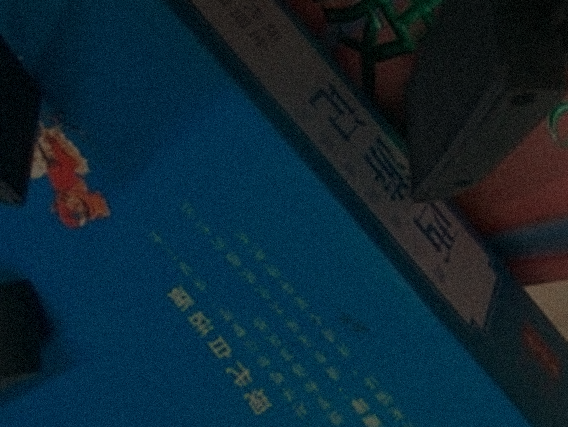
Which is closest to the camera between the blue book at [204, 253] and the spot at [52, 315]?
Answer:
The blue book at [204, 253]
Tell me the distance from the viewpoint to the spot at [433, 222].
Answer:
9.2 centimeters
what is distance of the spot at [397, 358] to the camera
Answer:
8.6 centimeters
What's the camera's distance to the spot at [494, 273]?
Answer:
9.7 centimeters
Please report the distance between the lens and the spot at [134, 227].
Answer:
9.7 centimeters
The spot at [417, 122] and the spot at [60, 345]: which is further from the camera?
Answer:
The spot at [60, 345]
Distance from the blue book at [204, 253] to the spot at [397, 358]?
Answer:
3.5 centimeters
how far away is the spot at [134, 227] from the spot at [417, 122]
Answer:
5.1 centimeters
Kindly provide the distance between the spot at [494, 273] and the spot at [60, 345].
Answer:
10.0 centimeters
